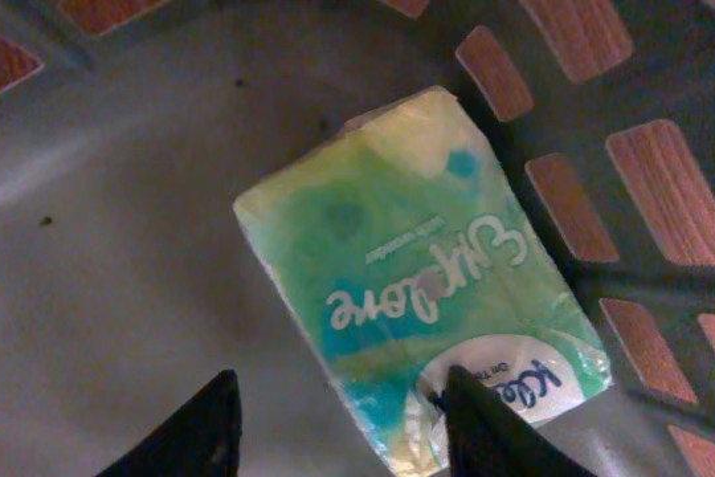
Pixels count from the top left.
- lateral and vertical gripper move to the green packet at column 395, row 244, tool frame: 0.5 in to the right, then 1.2 in up
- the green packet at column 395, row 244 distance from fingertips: 1.4 in
